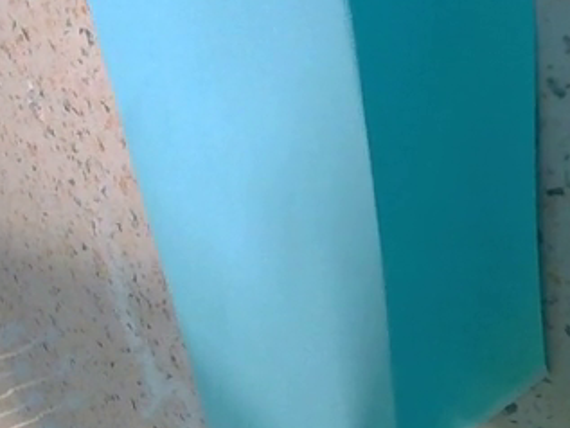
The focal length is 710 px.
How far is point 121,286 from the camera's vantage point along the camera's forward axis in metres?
0.200

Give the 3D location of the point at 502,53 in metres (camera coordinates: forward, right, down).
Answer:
(0.079, 0.024, -0.018)

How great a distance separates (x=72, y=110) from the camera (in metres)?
0.185

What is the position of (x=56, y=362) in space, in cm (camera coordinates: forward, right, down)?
(27.9, -8.8, 5.8)

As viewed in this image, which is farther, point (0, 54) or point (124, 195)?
point (0, 54)

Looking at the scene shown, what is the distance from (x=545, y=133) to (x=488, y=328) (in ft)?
0.084

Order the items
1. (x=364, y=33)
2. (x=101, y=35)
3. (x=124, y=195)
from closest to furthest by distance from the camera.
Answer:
1. (x=364, y=33)
2. (x=101, y=35)
3. (x=124, y=195)

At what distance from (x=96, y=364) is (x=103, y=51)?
0.123 m

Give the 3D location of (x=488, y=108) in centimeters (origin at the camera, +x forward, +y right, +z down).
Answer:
(8.1, 2.3, -1.2)

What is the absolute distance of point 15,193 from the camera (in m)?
0.245

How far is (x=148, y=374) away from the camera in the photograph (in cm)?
20.7

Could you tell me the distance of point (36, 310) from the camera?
27.4 cm

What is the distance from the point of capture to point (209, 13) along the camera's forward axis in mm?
113

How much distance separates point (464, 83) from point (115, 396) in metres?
0.192

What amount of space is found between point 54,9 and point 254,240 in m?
0.086

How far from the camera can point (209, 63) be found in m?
0.118

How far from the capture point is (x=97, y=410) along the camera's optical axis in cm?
26.1

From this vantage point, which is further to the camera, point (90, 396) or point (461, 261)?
point (90, 396)

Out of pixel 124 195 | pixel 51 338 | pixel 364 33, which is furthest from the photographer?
pixel 51 338

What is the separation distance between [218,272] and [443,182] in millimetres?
69

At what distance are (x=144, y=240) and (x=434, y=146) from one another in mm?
109

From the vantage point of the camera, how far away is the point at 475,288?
0.286 feet
